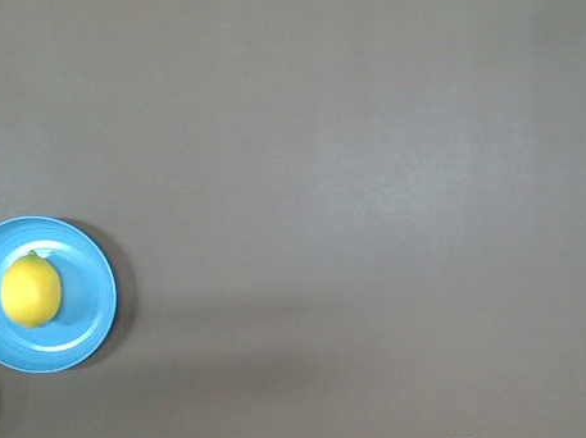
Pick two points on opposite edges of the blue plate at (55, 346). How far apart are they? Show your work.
Real size ≈ 19.9 cm
Edge pixels: (36, 217), (36, 372)
Apparent size = 372 − 217 = 155 px
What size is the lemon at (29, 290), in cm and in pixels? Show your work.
Real size ≈ 7.5 cm
Edge pixels: (8, 269), (54, 316)
Apparent size = √((54 − 8)² + (316 − 269)²) = 66 px
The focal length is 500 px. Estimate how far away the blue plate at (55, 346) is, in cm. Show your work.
Depth = focal length × real size ÷ apparent size = 500 × 19.9 ÷ 155 = 64.2 cm
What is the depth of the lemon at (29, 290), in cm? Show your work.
Depth = focal length × real size ÷ apparent size = 500 × 7.5 ÷ 66 = 56.8 cm
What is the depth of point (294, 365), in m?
0.65
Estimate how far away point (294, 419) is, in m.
0.66
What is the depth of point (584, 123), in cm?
62.8
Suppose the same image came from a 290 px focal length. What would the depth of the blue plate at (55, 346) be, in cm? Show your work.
Depth = focal length × real size ÷ apparent size = 290 × 19.9 ÷ 155 = 37.2 cm
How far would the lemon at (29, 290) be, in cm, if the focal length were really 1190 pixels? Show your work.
Depth = focal length × real size ÷ apparent size = 1190 × 7.5 ÷ 66 = 135.2 cm
